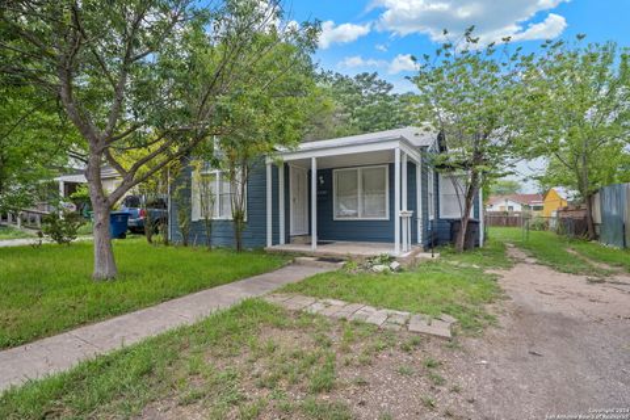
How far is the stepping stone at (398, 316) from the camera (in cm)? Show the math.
Edges: (388, 316), (408, 319)
Real span ≈ 22.3 cm
Span in the image = √((408 - 388)² + (319 - 316)²) = 20 px
Focal length ≈ 310 px
Depth = focal length · real span / span in the image = 310 · 22.3 / 20 = 345.6 cm
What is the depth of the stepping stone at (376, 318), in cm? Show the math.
Edges: (371, 323), (385, 310)
Real span ≈ 22.1 cm
Span in the image = √((385 - 371)² + (323 - 310)²) = 19 px
Depth = focal length · real span / span in the image = 310 · 22.1 / 19 = 360.6 cm
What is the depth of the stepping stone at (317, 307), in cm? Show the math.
Edges: (308, 312), (324, 303)
Real span ≈ 22.6 cm
Span in the image = √((324 - 308)² + (312 - 303)²) = 18 px
Depth = focal length · real span / span in the image = 310 · 22.6 / 18 = 389.2 cm
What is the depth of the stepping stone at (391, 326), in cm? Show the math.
Edges: (382, 324), (401, 328)
Real span ≈ 20.9 cm
Span in the image = √((401 - 382)² + (328 - 324)²) = 19 px
Depth = focal length · real span / span in the image = 310 · 20.9 / 19 = 341.0 cm
